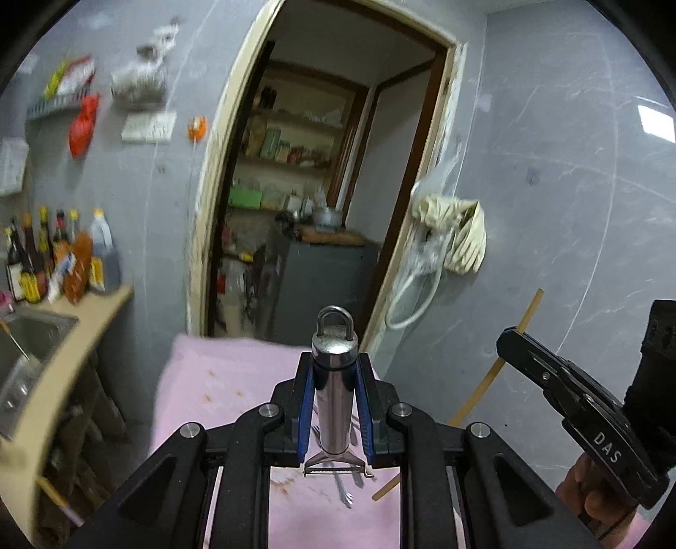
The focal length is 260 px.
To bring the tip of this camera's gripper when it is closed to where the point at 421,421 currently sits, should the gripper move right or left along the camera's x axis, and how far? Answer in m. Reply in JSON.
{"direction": "right", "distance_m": 0.028}

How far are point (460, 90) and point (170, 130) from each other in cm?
101.1

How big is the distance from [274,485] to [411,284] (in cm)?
84.5

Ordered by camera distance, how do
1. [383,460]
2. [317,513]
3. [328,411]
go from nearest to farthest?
[383,460] < [328,411] < [317,513]

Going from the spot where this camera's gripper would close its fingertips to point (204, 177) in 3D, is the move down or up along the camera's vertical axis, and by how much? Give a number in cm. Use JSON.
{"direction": "up", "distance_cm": 37.0}

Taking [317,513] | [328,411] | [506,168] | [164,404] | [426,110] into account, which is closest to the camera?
[328,411]

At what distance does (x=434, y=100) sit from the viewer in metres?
0.742

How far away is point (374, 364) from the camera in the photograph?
114.1cm

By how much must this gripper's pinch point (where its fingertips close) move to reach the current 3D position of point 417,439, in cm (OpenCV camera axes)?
(2.4, 0.7, -6.6)

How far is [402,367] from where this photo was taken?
3.501 ft

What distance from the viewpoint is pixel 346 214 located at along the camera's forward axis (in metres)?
1.894

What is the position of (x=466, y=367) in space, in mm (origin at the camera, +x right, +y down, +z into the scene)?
(434, 240, 751)

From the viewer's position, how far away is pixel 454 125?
2.441 ft

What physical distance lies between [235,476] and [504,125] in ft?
3.391

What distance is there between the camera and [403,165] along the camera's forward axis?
1.234 m

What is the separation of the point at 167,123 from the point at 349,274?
1072mm

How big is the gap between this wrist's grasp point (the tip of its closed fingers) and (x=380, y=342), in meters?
0.994

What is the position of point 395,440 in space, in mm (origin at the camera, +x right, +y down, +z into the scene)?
(19, 45, 70)

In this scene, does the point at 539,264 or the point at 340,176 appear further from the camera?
the point at 340,176

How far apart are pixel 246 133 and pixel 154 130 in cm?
132.2

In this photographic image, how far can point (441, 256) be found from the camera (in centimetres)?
78.8

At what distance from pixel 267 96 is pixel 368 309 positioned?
172.5cm

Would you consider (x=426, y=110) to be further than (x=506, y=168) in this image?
Yes

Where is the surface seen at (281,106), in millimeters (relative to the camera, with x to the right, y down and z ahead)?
(-409, -1468, 1616)

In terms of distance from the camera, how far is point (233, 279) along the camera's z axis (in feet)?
5.405

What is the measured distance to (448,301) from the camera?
866mm

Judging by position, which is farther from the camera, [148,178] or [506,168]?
[506,168]
